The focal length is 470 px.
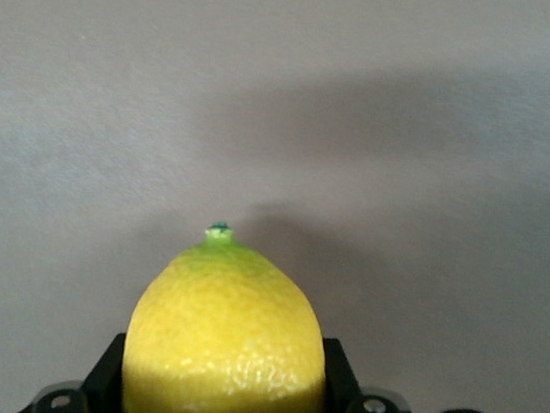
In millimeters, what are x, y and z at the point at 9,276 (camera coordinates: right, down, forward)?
(-106, 28, 181)

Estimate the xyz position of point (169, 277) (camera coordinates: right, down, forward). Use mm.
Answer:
(-29, 20, 128)

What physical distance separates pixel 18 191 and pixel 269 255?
100mm

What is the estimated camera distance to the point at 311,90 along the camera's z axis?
0.558 feet

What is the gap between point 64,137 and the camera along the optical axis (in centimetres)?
17.3

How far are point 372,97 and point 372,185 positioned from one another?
3.2 centimetres

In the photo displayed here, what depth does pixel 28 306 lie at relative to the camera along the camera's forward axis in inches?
7.20

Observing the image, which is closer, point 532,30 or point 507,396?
point 532,30

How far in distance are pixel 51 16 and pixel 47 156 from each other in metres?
0.052

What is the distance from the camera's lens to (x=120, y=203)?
17.6 centimetres

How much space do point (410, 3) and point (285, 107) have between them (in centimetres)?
5.8

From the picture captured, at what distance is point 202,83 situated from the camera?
17.0cm

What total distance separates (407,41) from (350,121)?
3.5 cm

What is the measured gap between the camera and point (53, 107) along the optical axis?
0.561ft

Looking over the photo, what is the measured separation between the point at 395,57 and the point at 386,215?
58 millimetres

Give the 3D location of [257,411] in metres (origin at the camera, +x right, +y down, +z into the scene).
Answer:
(-0.004, 0.049, 0.112)

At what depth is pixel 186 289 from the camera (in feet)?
0.401

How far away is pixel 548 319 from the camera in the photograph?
0.600 ft

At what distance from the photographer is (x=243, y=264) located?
5.16 inches
